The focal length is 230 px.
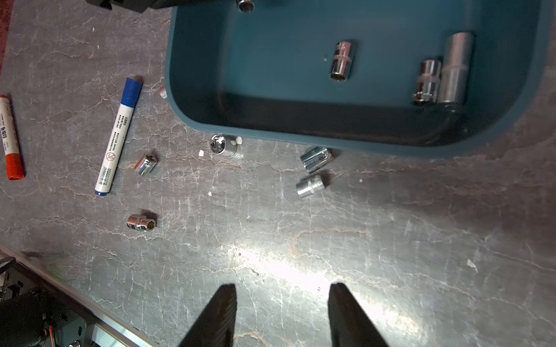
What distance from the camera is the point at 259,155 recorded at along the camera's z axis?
237mm

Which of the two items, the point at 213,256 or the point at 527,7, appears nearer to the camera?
the point at 527,7

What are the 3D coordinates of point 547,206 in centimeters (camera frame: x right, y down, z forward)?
(18.6, 2.1, 16.1)

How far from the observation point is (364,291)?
7.90 inches

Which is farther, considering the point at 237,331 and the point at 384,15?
the point at 237,331

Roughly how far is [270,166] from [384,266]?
130mm

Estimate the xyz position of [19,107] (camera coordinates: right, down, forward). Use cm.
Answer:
(-44.0, -10.4, 39.4)

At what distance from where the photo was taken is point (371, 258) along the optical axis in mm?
199

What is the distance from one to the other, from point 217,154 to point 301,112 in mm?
91

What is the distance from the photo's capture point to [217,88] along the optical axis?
24.5 cm

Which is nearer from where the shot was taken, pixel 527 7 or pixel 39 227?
pixel 527 7

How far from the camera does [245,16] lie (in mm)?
243

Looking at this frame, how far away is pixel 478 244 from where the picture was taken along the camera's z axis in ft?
0.572

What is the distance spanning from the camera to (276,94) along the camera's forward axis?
229 mm

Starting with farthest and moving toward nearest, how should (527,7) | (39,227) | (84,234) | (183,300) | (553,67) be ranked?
(39,227) > (84,234) > (183,300) > (553,67) > (527,7)

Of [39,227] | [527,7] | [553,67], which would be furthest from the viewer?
[39,227]

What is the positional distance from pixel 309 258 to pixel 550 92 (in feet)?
0.699

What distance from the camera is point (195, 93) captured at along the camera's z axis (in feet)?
0.716

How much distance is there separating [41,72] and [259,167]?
420 mm

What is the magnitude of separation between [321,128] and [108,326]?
351mm

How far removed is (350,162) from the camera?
0.207 m

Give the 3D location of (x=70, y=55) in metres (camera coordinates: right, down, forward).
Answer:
(-0.315, -0.167, 0.350)

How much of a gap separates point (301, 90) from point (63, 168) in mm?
369
